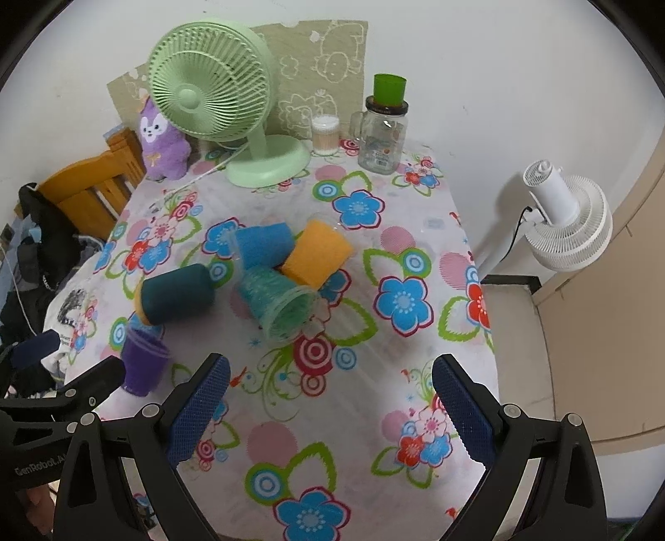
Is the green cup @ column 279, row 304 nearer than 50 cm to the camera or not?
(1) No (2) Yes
2
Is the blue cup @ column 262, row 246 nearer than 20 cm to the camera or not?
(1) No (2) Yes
1
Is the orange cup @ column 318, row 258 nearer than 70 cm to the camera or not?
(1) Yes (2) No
1
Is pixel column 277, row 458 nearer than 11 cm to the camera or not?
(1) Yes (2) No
2
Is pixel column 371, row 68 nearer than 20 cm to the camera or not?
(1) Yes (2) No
2
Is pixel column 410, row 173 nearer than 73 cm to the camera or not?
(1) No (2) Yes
2
